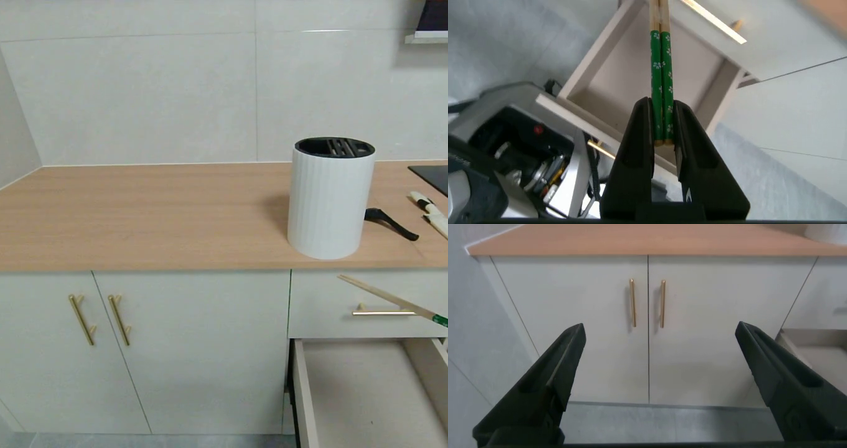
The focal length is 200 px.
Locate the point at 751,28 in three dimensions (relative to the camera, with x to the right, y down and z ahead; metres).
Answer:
(0.198, -0.155, 0.379)

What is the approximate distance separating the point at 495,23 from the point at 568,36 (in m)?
0.32

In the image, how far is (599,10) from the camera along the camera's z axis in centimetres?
61.7

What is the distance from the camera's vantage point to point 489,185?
29.0 cm

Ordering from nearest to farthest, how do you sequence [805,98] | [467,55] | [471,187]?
1. [471,187]
2. [805,98]
3. [467,55]

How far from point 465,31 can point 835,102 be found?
1.31 m

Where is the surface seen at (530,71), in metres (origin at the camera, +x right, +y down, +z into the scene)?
(-0.513, -0.177, 0.906)

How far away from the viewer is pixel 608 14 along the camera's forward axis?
600 mm

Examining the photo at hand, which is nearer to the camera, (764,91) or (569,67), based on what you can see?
(764,91)

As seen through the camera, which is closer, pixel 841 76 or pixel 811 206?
pixel 841 76

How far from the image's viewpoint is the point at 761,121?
753 mm

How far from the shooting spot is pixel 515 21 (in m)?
0.92

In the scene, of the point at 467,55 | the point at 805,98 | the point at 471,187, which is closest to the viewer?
the point at 471,187

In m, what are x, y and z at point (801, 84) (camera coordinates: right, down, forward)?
(0.348, -0.058, 0.452)

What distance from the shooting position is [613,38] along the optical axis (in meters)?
0.54

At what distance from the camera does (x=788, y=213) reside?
3.795 ft

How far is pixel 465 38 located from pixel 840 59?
125.3 centimetres

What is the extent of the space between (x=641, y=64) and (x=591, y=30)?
31.1cm

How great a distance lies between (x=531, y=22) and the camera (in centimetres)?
92.4

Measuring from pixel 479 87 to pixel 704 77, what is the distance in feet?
3.08

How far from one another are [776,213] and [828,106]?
3.165ft

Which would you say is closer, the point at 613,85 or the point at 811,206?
the point at 613,85

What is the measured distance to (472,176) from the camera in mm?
292
